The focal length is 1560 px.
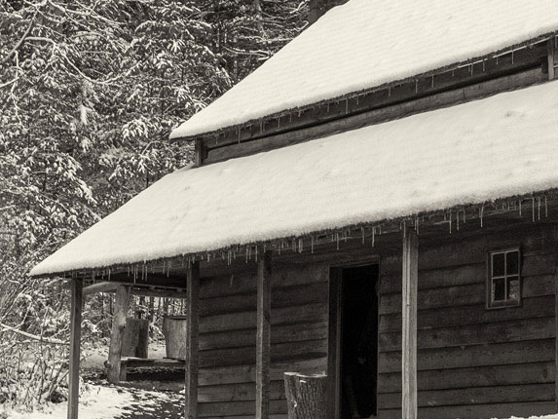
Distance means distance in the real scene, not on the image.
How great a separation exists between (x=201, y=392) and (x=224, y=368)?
764 millimetres

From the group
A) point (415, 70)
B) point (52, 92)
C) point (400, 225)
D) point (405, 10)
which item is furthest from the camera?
point (52, 92)

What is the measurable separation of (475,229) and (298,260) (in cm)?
346

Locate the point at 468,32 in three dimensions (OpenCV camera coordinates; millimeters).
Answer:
(2416, -2258, 19790)

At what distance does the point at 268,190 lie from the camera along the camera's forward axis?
20.2 metres

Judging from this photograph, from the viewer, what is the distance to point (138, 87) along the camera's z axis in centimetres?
3404

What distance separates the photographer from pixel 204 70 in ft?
122

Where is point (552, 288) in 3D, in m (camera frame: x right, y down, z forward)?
(3.15, 0.92, 17.88)

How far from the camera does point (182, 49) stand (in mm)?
35947

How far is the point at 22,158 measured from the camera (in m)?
31.5

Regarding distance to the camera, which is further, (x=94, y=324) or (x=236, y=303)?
(x=94, y=324)

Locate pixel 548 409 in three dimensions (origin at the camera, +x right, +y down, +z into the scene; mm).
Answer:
(3065, 2286, 17695)

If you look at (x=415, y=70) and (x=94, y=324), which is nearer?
(x=415, y=70)

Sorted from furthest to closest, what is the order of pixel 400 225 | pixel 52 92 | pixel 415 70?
pixel 52 92
pixel 415 70
pixel 400 225

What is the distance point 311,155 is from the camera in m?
20.7

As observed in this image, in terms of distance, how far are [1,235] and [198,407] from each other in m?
8.13

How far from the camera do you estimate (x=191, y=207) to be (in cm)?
2170

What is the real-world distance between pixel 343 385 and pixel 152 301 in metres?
20.3

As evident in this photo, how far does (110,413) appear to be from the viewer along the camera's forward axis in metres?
28.2

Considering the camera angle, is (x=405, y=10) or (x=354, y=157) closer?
(x=354, y=157)

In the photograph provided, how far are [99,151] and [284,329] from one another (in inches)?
507

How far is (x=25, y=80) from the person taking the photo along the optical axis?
31335mm

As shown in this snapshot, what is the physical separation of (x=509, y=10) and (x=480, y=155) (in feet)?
12.8
